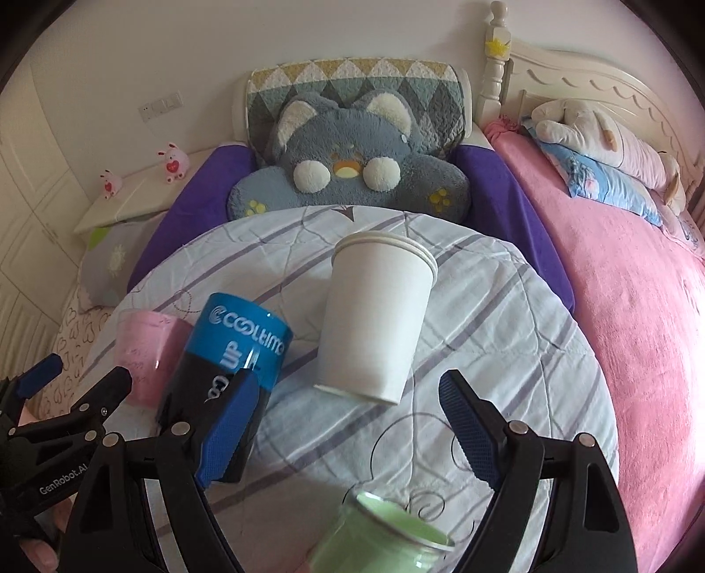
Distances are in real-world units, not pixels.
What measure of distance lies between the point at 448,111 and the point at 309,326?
769 mm

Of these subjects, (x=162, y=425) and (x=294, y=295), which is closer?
(x=162, y=425)

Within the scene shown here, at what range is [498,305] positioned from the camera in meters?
0.20

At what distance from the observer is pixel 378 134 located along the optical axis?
0.58 meters

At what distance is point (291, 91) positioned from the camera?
1.997ft

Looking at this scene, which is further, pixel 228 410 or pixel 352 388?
pixel 352 388

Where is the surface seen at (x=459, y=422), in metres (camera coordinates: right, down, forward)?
(0.043, 0.046, 0.091)

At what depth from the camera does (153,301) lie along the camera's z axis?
0.747 ft

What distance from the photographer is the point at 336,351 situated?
0.15 meters

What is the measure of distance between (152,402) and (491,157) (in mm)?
833

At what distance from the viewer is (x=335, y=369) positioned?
14.3cm

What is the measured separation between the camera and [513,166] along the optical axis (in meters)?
0.60

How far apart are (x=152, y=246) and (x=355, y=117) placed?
0.57m

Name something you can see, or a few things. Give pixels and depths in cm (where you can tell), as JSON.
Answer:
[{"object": "pink bed", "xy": [638, 331]}, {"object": "white paper cup", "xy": [375, 318], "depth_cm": 14.6}, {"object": "green cup", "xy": [388, 537]}]

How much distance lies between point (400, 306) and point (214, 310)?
107 mm

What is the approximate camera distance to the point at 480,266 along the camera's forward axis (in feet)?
0.73

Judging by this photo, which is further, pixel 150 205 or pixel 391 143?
pixel 150 205

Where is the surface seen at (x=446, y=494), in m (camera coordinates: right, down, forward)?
(0.063, 0.123, 0.134)
